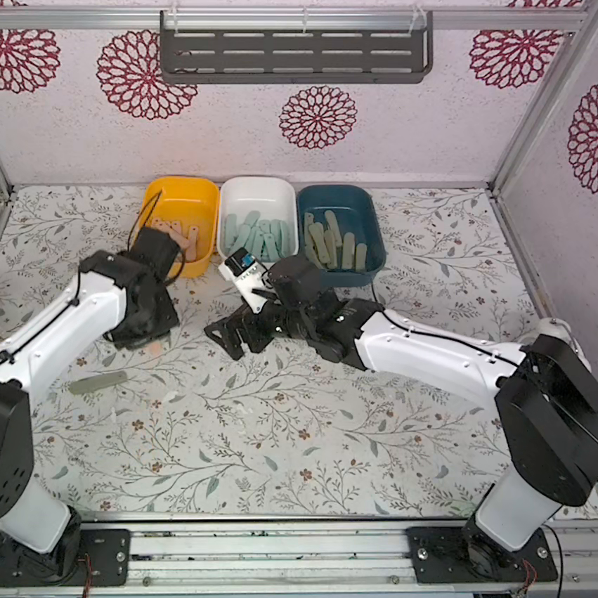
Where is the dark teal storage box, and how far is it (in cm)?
(355, 207), 116.3 cm
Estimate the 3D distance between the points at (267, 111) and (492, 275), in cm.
58.1
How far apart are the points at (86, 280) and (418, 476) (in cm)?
61.6
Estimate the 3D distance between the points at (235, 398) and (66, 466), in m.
0.296
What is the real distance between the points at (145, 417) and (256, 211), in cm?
51.3
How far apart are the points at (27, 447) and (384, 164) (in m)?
1.026
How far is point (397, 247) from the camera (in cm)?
112.9
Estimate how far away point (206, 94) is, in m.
1.094
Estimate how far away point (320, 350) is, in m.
0.660
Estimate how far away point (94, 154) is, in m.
1.207
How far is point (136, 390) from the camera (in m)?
0.921
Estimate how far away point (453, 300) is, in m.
1.044
